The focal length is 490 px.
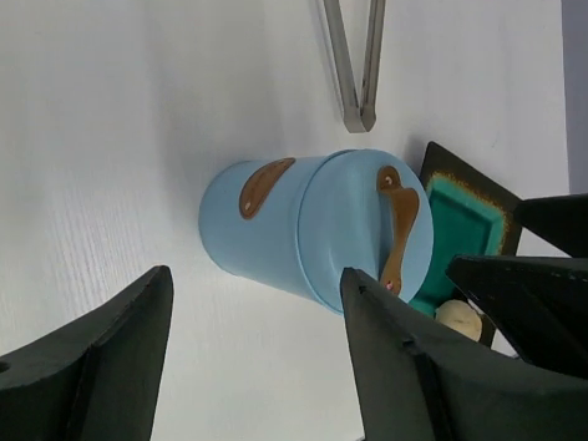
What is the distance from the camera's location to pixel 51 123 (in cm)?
34.1

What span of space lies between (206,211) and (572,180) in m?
0.67

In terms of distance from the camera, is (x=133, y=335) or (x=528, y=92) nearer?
(x=133, y=335)

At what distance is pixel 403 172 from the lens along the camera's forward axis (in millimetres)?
320

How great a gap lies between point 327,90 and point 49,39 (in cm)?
25.3

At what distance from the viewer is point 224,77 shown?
0.42 m

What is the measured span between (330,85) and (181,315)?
263mm

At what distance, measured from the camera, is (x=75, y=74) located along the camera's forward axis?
1.144 ft

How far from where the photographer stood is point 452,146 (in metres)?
0.59

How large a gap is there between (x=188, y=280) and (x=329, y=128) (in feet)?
0.67

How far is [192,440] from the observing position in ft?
1.39

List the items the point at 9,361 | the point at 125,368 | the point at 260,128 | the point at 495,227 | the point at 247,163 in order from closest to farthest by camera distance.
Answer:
1. the point at 9,361
2. the point at 125,368
3. the point at 247,163
4. the point at 260,128
5. the point at 495,227

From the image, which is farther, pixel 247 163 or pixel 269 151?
pixel 269 151

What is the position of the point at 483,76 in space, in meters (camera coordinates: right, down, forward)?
(0.237, -0.180, 0.616)

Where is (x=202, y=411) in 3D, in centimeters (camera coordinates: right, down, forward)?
(-8.1, 16.9, 42.6)

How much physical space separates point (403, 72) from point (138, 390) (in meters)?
0.50

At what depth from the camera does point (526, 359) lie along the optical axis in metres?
0.22

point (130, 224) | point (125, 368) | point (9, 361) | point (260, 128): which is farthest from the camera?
point (260, 128)

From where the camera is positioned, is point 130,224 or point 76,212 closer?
point 76,212

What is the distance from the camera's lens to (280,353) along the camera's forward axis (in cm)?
47.1

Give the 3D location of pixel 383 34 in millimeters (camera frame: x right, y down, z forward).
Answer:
(94, -198, 518)

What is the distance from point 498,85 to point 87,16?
0.51m

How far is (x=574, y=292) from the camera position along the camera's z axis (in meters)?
0.20
